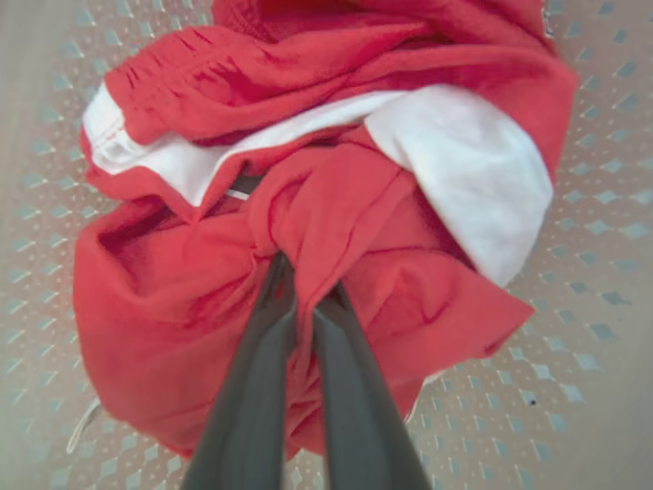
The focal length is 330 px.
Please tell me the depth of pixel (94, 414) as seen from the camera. It's 15.6 centimeters away.
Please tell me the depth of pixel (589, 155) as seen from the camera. It's 12.5 centimeters away.
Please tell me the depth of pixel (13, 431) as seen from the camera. It's 12.9 centimeters away.
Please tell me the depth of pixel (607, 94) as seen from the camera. It's 11.9 centimeters away.
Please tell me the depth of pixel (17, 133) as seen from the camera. It's 11.8 centimeters away.
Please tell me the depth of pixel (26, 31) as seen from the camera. It's 10.7 centimeters away.
